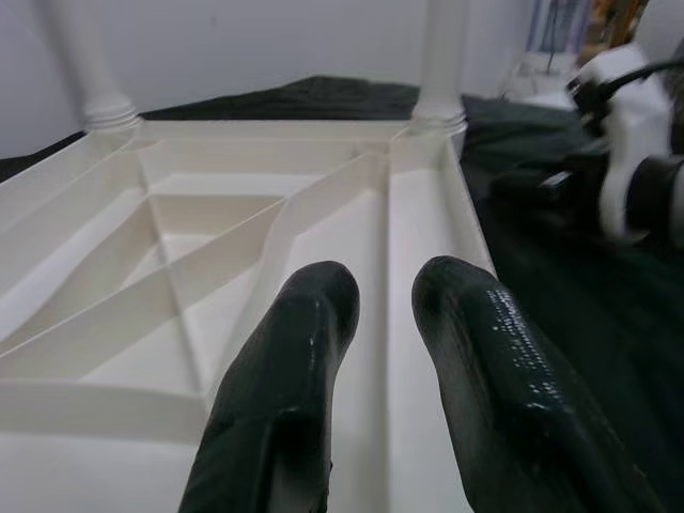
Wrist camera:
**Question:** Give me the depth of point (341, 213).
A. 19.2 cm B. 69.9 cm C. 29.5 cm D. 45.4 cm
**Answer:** C.

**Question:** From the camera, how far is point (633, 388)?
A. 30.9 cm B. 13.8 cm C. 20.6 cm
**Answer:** C.

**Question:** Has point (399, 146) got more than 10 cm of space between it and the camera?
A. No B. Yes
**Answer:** B.

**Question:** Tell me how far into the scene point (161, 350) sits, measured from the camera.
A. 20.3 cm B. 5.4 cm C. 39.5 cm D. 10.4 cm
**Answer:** A.

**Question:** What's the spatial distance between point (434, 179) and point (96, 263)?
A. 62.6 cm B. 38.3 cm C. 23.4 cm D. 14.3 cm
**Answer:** C.

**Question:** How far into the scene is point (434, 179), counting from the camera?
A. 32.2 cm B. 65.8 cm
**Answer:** A.

